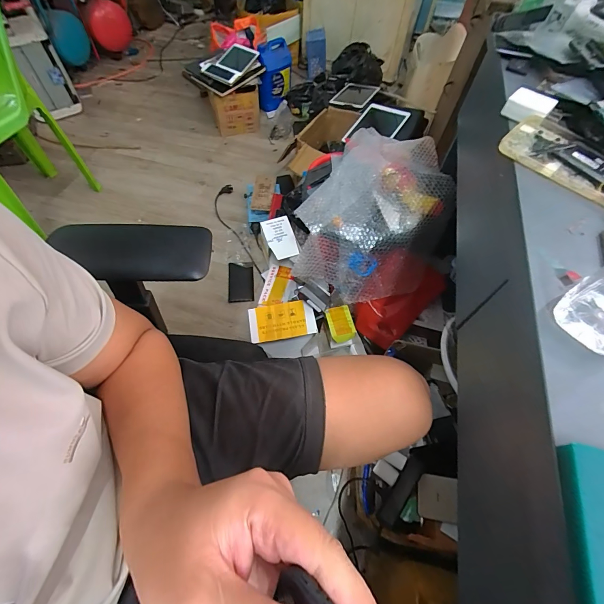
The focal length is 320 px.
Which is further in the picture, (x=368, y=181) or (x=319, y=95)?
(x=319, y=95)

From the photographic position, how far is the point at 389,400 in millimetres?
394

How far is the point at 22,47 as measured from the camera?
4.306 feet

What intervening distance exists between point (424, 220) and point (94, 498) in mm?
803

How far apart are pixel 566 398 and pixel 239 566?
0.257 metres

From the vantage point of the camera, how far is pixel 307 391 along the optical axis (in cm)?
40.1

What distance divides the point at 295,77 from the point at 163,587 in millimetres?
2260

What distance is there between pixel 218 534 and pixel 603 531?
221mm

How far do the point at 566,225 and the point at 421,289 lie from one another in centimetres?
62.9

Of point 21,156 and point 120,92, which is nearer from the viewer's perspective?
point 21,156

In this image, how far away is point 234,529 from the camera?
0.168 metres

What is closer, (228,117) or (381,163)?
(381,163)

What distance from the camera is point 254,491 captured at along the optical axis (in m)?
0.176

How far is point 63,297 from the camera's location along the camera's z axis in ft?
0.823

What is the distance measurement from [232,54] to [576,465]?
5.896 ft

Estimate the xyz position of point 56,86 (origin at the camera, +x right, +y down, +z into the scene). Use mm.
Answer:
(-1183, -1040, 1480)

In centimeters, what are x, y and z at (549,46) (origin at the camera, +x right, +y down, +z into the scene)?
(37.8, -39.3, 49.2)

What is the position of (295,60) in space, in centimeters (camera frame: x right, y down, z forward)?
(-3.9, -139.6, 180.6)

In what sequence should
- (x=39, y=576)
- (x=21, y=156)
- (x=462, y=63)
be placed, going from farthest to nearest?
(x=21, y=156) → (x=462, y=63) → (x=39, y=576)

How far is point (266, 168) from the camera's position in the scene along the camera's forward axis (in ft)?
4.733

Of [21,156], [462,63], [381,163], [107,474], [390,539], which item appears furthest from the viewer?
[21,156]

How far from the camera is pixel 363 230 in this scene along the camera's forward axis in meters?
0.789

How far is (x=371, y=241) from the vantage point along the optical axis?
78.9cm
